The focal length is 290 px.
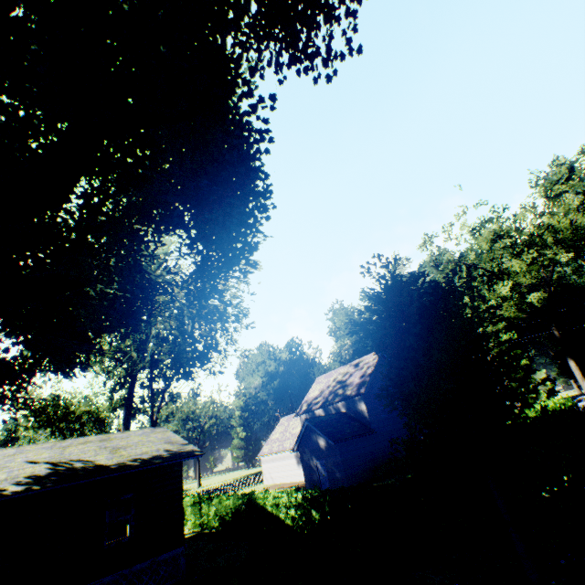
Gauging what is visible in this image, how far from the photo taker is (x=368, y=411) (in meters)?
28.6

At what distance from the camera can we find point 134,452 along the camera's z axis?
14.0m

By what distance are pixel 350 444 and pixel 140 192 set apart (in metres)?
24.4

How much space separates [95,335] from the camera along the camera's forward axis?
1570 centimetres

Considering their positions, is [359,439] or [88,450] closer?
[88,450]

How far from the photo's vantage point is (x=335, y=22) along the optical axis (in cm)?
708

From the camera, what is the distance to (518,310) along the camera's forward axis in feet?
94.4

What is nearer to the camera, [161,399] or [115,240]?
[115,240]

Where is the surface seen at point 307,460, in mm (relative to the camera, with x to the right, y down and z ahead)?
(1381, 15357, 26781)

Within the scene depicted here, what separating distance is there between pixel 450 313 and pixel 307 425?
2191cm

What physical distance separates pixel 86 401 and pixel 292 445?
5348 centimetres

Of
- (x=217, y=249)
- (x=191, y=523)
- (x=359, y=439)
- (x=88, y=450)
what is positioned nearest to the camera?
(x=217, y=249)

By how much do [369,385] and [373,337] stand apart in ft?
74.0

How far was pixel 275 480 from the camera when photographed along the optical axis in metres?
37.5

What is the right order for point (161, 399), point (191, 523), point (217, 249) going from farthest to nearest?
point (161, 399)
point (191, 523)
point (217, 249)

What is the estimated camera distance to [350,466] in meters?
24.1

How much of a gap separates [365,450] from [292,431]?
15.7 m

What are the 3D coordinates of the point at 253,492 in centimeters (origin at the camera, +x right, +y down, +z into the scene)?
(-239, 1230, 1802)

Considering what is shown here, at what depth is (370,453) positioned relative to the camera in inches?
1028

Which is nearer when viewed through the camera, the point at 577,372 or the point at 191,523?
the point at 191,523

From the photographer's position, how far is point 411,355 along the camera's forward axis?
28.2 ft

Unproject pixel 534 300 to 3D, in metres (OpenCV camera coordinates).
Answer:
(21.65, 0.70, 26.19)

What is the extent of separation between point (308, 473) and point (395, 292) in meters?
23.5
